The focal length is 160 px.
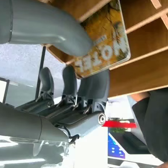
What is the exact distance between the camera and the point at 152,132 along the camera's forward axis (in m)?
0.64

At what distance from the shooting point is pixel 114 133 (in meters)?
0.98

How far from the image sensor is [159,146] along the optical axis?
1.969ft

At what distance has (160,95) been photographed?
2.141 ft

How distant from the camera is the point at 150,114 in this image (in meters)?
0.67

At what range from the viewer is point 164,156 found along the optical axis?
583 mm

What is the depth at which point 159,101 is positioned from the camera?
25.34 inches
